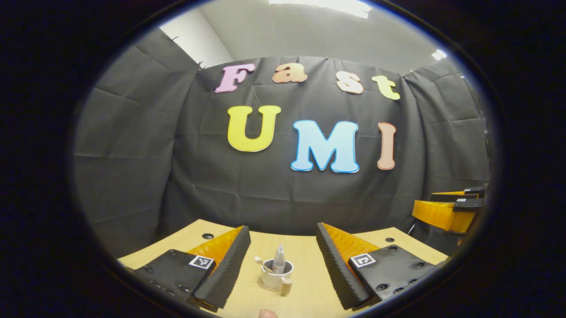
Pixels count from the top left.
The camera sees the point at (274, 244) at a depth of 58.6 cm.
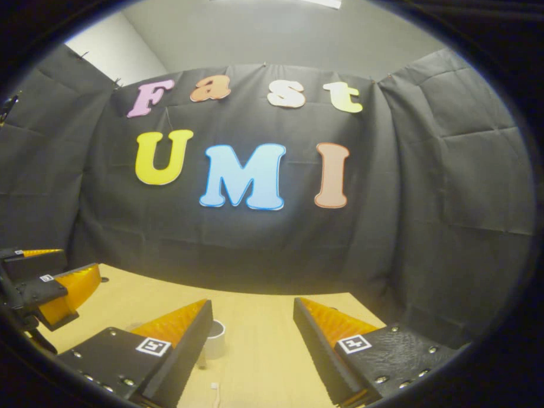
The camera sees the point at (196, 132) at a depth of 82.2 cm.
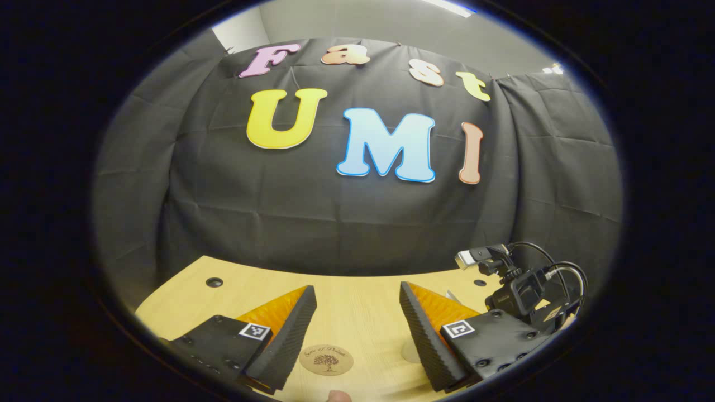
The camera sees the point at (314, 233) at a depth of 70.1 cm.
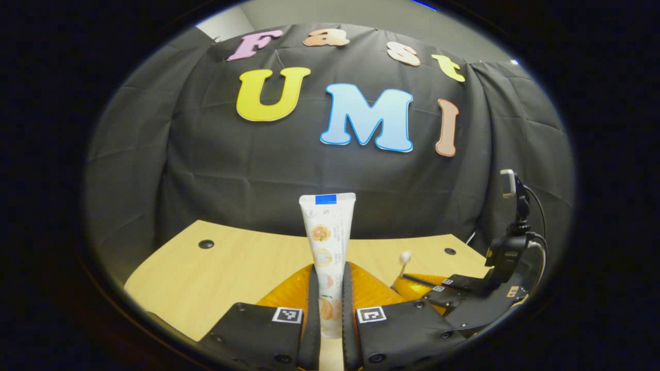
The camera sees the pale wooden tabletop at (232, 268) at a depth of 35.4 cm.
